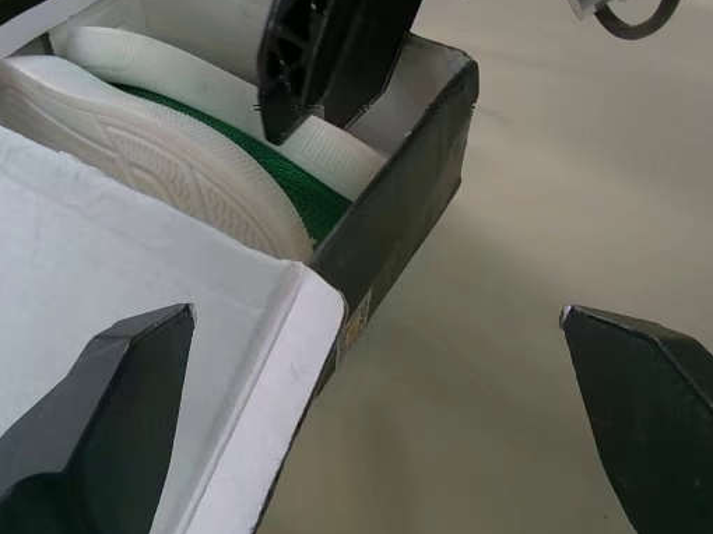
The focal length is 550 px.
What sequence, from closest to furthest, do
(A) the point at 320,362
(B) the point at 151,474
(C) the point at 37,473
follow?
(C) the point at 37,473 < (B) the point at 151,474 < (A) the point at 320,362

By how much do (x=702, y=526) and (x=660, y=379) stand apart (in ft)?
0.06

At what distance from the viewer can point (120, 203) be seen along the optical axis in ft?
0.41

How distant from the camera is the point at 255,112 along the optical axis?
0.646 feet

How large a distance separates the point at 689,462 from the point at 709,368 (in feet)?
0.04

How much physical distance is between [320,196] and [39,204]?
0.293 feet

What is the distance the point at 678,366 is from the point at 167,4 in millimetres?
241

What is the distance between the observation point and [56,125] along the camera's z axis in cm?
17.9

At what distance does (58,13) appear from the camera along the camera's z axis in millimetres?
201

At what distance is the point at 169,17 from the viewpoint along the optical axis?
0.24 metres

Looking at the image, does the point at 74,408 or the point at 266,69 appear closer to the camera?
the point at 74,408

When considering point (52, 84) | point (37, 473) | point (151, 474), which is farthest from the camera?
point (52, 84)

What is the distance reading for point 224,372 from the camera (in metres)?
0.12

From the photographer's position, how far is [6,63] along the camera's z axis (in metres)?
0.18

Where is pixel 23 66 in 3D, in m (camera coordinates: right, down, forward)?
(-0.111, -0.067, 0.181)

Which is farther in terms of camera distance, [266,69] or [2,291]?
[266,69]

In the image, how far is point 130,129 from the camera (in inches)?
6.61

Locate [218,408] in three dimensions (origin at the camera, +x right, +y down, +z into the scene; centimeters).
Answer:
(-3.0, 3.1, 11.6)

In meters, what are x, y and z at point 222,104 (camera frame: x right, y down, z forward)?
(-0.049, -0.059, 0.202)

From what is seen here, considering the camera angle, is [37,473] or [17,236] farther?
[17,236]

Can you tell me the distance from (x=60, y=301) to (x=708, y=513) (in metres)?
0.13

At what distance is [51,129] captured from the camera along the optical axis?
18.1cm

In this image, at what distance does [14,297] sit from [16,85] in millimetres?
93
